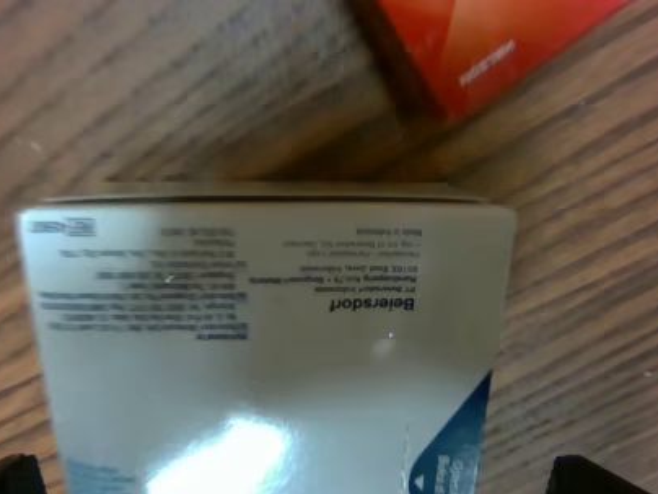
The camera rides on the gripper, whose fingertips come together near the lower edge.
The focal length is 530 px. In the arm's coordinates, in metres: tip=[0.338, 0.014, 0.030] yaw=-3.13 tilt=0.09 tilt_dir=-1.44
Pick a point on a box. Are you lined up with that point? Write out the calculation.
Box: at (258, 406)
Where the gripper would land: (286, 472)
Error right in the picture ≈ -0.005 m
Error up in the picture ≈ 0.014 m
Picture right, in the arm's axes = (cos(yaw), sin(yaw)) = (cos(-3.13), sin(-3.13)) = (-1.000, -0.012)
Picture up, in the arm's axes = (-sin(yaw), cos(yaw)) = (0.012, -1.000)
Move = error right × picture right + error up × picture up = -0.005 × (-1.000, -0.012) + 0.014 × (0.012, -1.000) = (0.005, -0.014) m
Goal = tip + move = (0.338, 0.014) + (0.005, -0.014) = (0.343, 0.000) m
Length of the move = √(0.005² + (-0.014)²) = 0.015 m
Lined up (within 0.02 m)? 0.015 < 0.02, so yes
